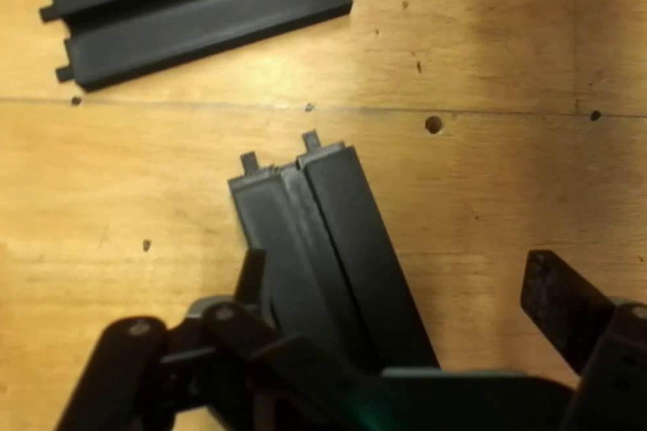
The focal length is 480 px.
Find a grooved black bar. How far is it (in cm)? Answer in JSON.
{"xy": [346, 201], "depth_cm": 23.6}
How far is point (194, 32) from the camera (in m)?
0.253
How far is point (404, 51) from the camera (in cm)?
26.5
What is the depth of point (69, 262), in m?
0.250
